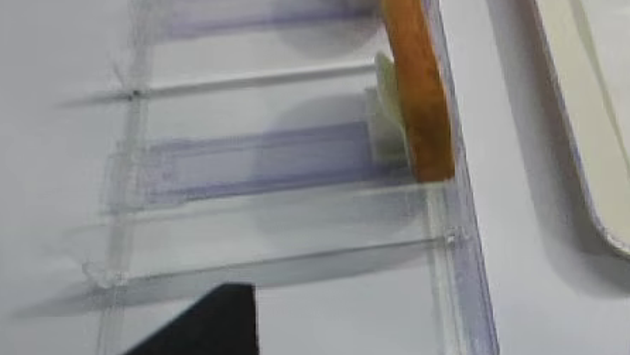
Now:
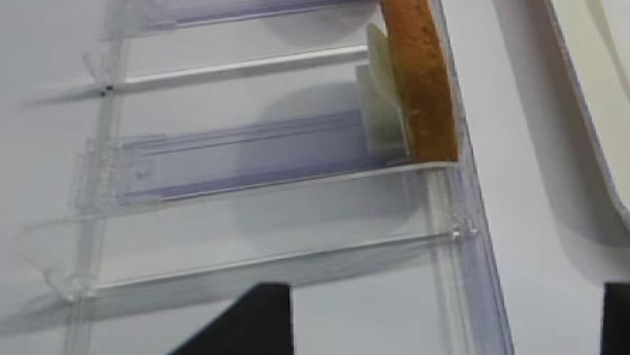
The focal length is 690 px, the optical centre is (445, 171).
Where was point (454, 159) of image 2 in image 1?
[451, 177]
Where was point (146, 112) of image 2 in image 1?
[170, 116]
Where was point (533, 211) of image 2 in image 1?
[520, 220]
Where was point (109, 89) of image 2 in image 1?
[136, 94]
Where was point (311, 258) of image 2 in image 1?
[320, 257]
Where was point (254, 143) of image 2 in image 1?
[270, 149]
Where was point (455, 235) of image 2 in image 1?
[450, 240]
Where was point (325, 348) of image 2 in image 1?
[332, 339]
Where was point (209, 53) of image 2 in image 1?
[228, 62]
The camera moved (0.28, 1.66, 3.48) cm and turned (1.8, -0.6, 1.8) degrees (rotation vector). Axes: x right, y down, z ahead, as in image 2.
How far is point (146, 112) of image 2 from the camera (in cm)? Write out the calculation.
Same point in image 1: (170, 116)
Lens distortion: small
Corrected for the turn = (170, 116) rotated by (-1.8, 0.6, -1.8) degrees = (178, 146)
Shift in y = 146 - 112 = 34 px
Pixels from centre = 146 - 171 = -25 px
Depth = (focal length · move down - pixels from centre · move ahead) / shift = (690 · 1.66 - (-25) · 3.48) / 34 = (1145.4 - (-87)) / 34 = 1232.4 / 34 = 36.2 cm
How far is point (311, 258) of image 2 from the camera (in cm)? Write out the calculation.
Same point in image 1: (320, 257)
Lens distortion: small
Corrected for the turn = (320, 257) rotated by (-1.8, 0.6, -1.8) degrees = (330, 283)
Shift in y = 283 - 258 = 25 px
Pixels from centre = 283 - 171 = 112 px
Depth = (focal length · move down - pixels from centre · move ahead) / shift = (690 · 1.66 - 112 · 3.48) / 25 = (1145.4 - 389.76) / 25 = 755.64 / 25 = 30.2 cm
